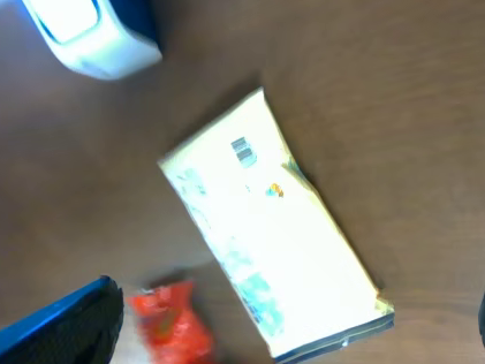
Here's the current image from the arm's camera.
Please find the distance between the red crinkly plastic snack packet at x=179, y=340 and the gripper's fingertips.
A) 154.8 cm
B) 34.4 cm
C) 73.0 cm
B
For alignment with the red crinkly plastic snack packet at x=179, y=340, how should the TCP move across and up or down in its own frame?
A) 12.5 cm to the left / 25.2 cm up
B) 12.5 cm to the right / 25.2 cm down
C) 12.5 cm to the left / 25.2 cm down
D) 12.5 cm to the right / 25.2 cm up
C
